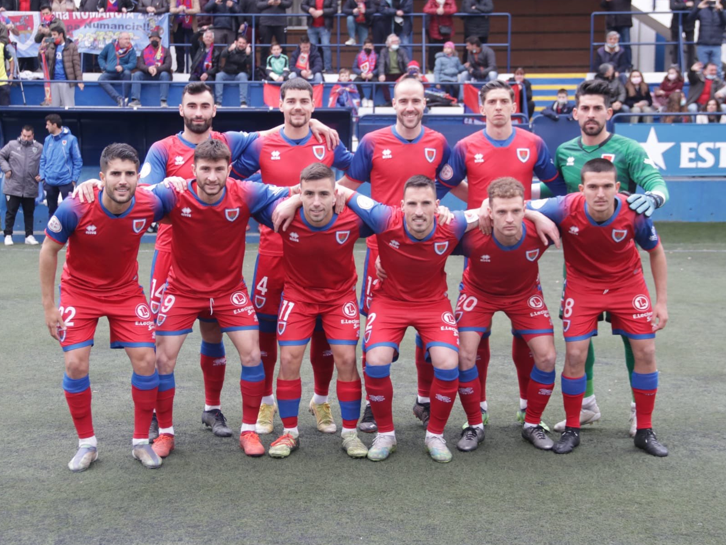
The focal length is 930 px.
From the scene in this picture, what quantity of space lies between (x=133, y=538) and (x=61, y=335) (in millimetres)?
1506

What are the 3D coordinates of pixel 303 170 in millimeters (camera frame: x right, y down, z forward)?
(-358, -619, 5629)

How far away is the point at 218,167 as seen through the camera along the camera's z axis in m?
5.48

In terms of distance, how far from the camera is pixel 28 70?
62.4 feet

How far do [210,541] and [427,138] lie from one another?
3.24 m

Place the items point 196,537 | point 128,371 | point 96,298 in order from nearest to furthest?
point 196,537 → point 96,298 → point 128,371

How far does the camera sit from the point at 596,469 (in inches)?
215

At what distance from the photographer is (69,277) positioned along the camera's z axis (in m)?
5.57

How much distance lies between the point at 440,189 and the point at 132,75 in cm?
1306

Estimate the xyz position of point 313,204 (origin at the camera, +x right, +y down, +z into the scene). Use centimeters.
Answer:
(-29, -40, 552)

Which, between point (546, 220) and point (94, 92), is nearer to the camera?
point (546, 220)

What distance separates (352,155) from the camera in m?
6.73

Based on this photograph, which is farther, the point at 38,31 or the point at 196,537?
the point at 38,31

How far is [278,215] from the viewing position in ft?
18.2

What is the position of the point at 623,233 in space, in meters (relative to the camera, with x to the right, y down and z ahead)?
(1.58, -0.24, 5.72)

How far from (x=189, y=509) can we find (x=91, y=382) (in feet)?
8.88

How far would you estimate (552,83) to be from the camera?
22.4 metres

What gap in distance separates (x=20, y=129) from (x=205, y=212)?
512 inches

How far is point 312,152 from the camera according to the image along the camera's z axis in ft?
20.9

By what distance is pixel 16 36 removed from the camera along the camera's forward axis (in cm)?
1874

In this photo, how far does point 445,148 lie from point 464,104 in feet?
39.2

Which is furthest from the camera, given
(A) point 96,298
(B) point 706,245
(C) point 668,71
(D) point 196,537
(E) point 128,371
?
(C) point 668,71
